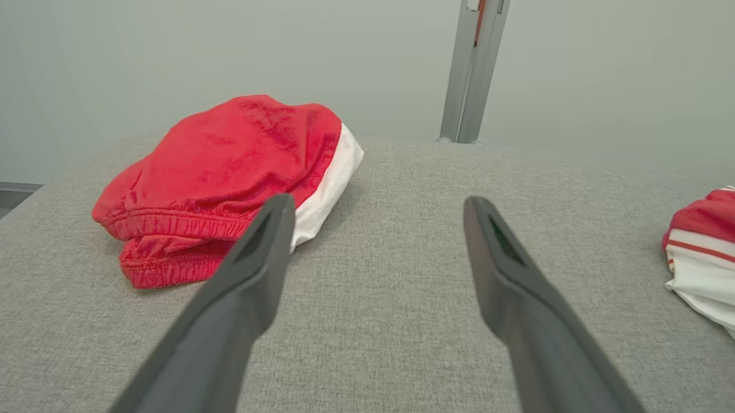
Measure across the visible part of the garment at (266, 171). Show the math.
Real size ≈ 17.6 cm
Edge pixels: (111, 234), (352, 137)
Size in pixels = √((352 - 111)² + (234 - 137)²) = 260 px
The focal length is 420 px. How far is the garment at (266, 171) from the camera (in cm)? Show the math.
Depth = focal length × real size / size in pixels = 420 × 17.6 / 260 = 28.4 cm
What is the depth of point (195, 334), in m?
0.069
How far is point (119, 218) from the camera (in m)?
0.260
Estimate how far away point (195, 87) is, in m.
0.755
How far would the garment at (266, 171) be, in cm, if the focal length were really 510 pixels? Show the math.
Depth = focal length × real size / size in pixels = 510 × 17.6 / 260 = 34.5 cm
